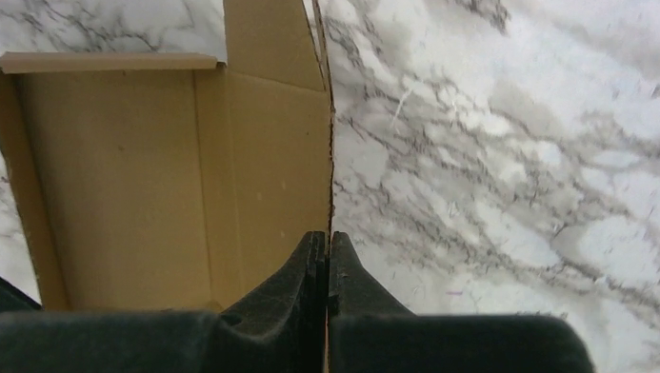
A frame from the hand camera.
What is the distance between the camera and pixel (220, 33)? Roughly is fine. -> 26 cm
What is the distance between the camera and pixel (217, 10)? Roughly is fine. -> 26 cm
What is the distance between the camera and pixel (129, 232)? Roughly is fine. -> 27 cm
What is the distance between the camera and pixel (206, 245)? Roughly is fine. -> 29 cm
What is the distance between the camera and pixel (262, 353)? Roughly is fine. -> 4 cm
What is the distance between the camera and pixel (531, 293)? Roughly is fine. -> 29 cm
